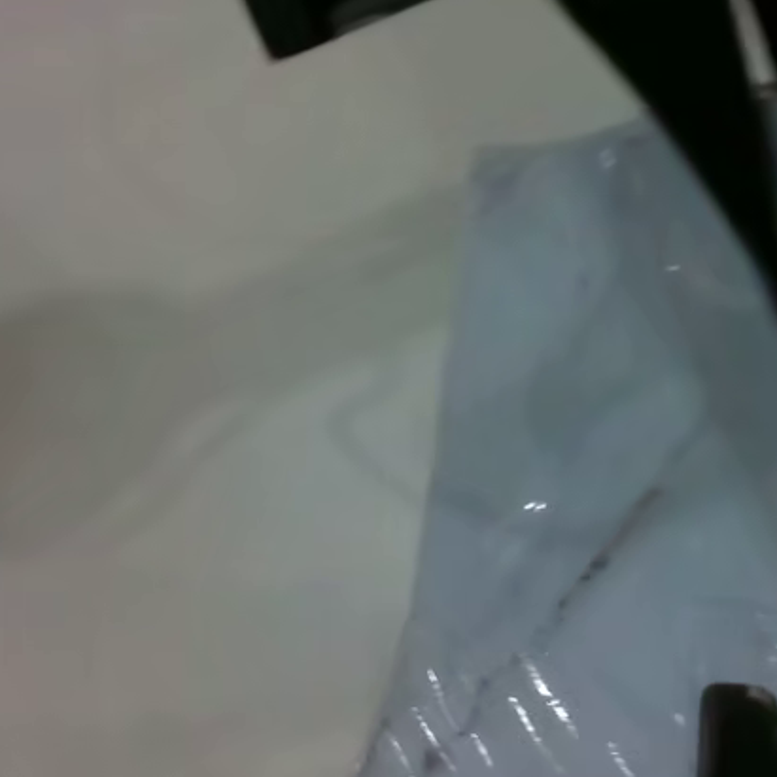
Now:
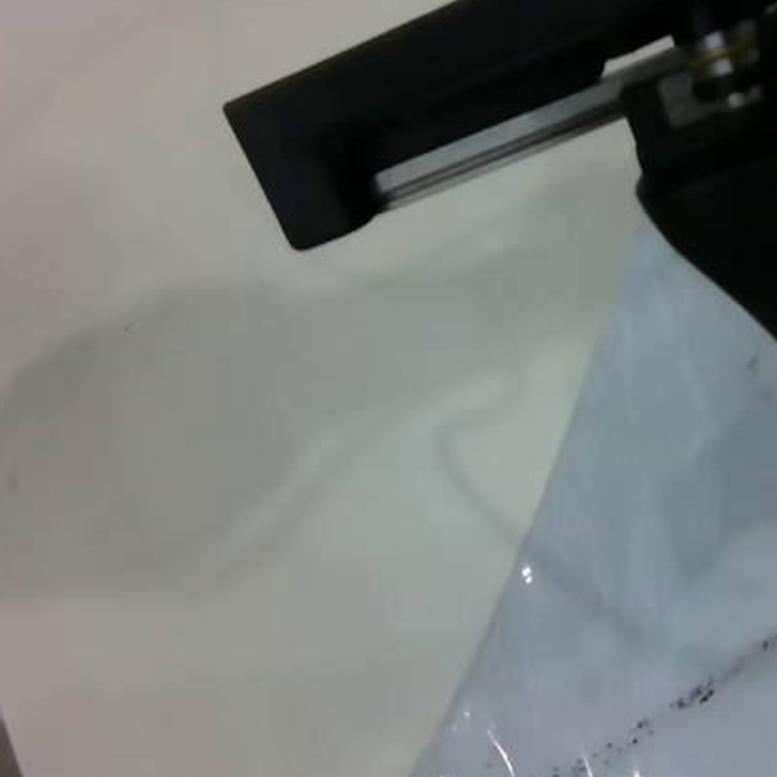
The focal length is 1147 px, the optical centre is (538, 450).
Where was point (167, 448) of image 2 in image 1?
[64, 478]
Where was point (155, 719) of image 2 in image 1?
[42, 734]
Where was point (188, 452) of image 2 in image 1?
[85, 483]
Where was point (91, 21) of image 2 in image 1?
[4, 63]
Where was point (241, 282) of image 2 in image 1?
[146, 327]
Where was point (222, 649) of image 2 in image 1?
[112, 670]
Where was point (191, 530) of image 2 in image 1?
[86, 557]
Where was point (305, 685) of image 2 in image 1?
[193, 705]
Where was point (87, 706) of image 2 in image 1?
out of view
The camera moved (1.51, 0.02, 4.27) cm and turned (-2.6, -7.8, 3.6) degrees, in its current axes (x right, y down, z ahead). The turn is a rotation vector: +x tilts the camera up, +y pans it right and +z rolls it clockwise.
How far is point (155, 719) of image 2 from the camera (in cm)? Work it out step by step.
Same point in image 1: (42, 734)
Lens distortion: small
With the camera's turn undone = (42, 734) rotated by (2.6, 7.8, -3.6) degrees = (238, 692)
Shift in x = 238 - 155 = 83 px
Pixels from centre = 238 - 538 = -300 px
Depth = (focal length * move right - pixels from centre * move ahead) / shift = (1147 * 1.51 - (-300) * 4.27) / 83 = (1731.97 - (-1281)) / 83 = 3012.97 / 83 = 36.3 cm
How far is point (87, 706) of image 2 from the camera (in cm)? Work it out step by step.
Same point in image 1: out of view, so can't triangulate
Depth by eye ~ 36.8 cm
